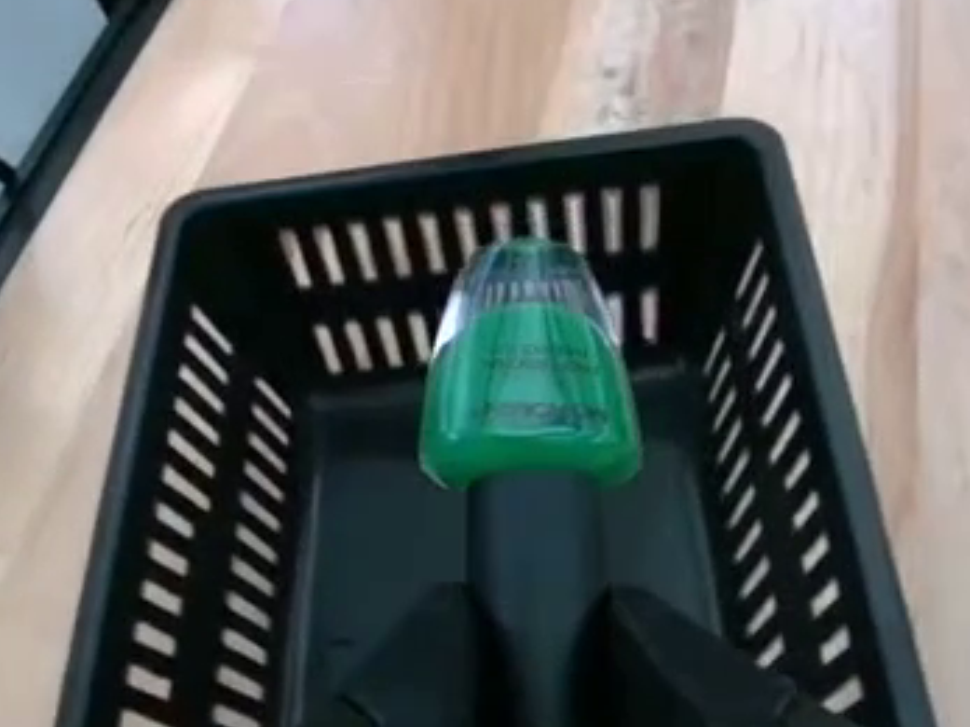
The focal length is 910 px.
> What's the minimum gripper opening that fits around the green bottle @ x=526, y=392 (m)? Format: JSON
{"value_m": 0.022}
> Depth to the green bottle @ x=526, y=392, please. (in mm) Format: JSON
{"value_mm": 102}
